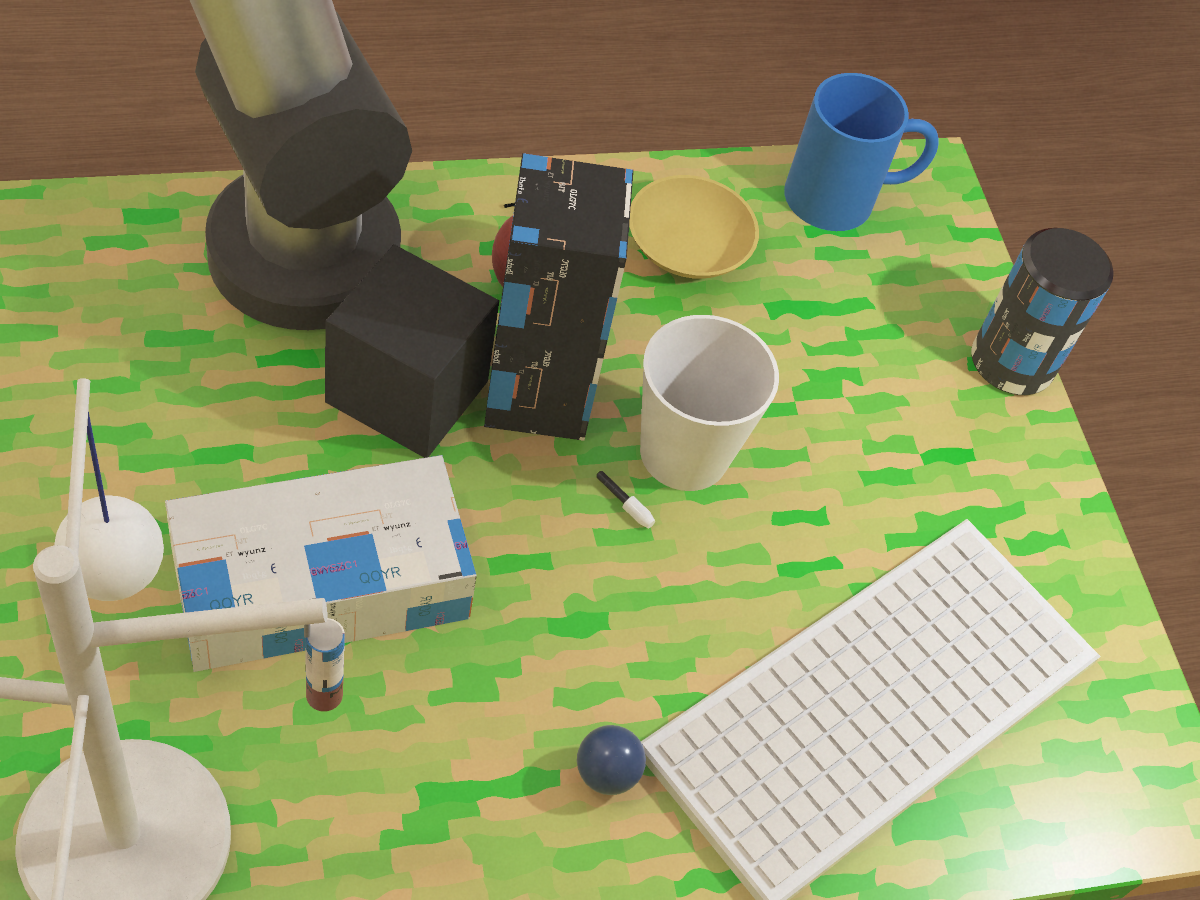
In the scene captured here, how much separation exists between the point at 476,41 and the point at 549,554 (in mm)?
1711

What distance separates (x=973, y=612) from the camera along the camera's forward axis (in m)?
1.140

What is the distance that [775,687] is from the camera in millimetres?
1087

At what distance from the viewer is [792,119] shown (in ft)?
8.808

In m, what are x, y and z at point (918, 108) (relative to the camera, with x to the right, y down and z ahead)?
(0.516, -0.553, 2.739)

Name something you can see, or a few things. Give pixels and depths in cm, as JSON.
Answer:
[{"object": "mug", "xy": [848, 165], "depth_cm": 128.1}, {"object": "battery", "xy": [325, 665], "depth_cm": 80.3}]

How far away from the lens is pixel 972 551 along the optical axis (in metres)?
1.168

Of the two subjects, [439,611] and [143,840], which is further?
[439,611]

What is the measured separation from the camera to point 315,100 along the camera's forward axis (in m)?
1.063

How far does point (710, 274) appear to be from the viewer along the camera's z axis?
4.145ft

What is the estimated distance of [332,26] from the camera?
104.5 cm

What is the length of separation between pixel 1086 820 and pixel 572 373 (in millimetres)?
441

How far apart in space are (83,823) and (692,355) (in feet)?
1.629

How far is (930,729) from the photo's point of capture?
108.8cm

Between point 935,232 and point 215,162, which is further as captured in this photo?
point 215,162

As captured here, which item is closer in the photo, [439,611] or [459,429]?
[439,611]

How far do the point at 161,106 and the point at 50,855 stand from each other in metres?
1.750

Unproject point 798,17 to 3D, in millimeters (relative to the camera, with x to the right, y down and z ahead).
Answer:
(331, -721, 2823)
